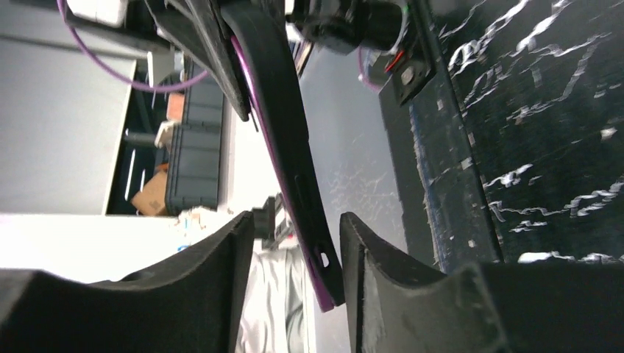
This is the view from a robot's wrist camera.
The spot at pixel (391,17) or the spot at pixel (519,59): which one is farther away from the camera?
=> the spot at pixel (391,17)
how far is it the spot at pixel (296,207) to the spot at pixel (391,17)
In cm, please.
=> 34.3 centimeters
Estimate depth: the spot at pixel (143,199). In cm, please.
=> 225.3 centimeters
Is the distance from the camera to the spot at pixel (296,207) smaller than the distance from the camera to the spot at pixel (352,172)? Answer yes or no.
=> yes
